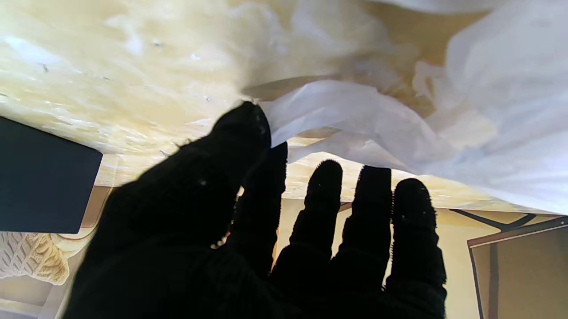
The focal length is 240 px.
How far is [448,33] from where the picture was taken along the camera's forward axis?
0.07 m

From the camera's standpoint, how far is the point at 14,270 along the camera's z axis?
18.63 inches

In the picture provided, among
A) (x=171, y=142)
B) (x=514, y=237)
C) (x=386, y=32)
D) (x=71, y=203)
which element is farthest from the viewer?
(x=514, y=237)

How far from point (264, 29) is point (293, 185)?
9.58 inches

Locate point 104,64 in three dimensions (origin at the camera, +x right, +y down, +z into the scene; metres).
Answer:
(-0.071, -0.039, 0.096)

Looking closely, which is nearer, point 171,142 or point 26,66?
point 26,66

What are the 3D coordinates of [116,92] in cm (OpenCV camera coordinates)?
(-8.0, -3.5, 11.7)

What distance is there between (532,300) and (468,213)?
132 millimetres

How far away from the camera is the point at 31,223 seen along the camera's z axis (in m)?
0.18

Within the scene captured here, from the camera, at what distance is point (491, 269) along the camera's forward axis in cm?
34.7

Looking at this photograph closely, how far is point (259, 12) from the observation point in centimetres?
6.6

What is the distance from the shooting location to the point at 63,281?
0.46m

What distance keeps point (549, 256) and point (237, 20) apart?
50.8cm

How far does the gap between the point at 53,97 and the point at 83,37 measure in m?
0.07

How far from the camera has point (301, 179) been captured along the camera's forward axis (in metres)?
0.27

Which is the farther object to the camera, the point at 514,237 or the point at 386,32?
the point at 514,237

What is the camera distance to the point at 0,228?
165 mm

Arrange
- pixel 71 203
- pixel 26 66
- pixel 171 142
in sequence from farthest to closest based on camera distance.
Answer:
pixel 71 203, pixel 171 142, pixel 26 66

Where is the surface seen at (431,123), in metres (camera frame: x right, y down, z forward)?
(0.069, -0.018, 0.111)

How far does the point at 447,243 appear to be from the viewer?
0.37m

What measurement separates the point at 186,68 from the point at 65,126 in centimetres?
14.3

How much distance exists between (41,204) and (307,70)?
231 millimetres

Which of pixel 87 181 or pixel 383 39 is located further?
pixel 87 181
